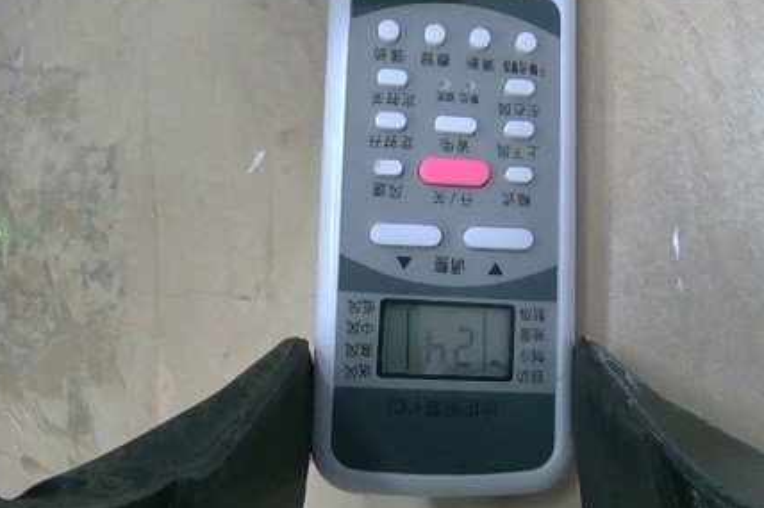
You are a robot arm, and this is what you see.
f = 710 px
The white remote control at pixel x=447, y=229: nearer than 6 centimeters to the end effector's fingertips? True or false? true
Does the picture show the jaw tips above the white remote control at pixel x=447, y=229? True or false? false
